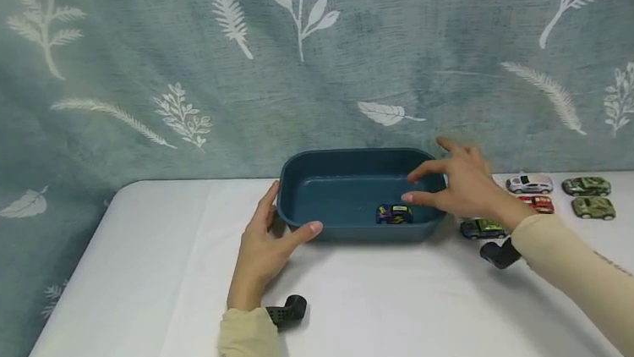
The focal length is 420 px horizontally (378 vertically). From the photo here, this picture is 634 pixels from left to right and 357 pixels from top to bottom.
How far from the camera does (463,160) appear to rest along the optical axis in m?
0.548

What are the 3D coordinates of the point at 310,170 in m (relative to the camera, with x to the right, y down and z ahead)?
(-0.012, -0.015, 0.725)

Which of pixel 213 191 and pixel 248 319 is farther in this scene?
pixel 213 191

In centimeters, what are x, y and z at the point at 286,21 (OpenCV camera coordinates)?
(-3.5, -20.0, 46.7)

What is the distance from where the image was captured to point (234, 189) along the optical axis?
73.1cm

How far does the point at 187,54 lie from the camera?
1.714 ft

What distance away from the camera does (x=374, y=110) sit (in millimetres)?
591

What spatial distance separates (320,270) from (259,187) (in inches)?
8.30

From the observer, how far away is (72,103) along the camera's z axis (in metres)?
0.585

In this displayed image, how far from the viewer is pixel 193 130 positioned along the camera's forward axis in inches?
25.40

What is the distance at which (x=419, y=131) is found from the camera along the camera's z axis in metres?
0.641

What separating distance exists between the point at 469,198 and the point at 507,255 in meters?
0.085

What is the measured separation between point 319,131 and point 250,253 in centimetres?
23.4

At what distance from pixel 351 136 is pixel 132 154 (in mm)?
373

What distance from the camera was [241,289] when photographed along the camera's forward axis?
52.2 cm

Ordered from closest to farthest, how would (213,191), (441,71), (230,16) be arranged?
(230,16), (441,71), (213,191)

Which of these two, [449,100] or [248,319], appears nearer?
[248,319]

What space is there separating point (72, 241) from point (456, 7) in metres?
0.656

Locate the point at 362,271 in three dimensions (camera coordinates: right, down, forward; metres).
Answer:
(0.063, 0.143, 0.596)

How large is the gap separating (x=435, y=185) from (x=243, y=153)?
310 millimetres

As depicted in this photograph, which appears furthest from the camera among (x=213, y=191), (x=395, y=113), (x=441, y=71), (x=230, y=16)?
(x=213, y=191)

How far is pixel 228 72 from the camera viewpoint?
549 millimetres
